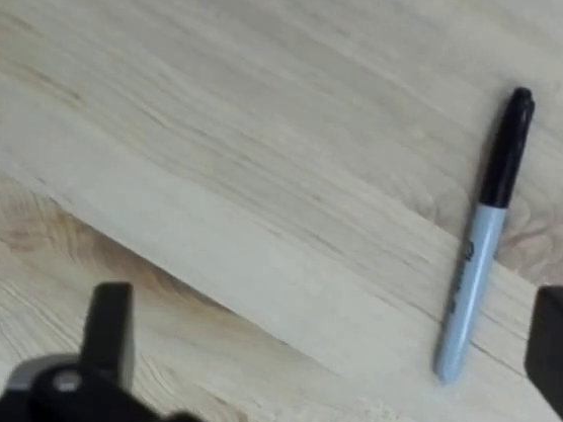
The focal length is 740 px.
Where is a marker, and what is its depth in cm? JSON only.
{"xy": [516, 118], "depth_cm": 31.2}
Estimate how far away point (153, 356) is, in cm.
36.5
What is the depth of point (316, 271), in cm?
34.6
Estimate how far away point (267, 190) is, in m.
0.339
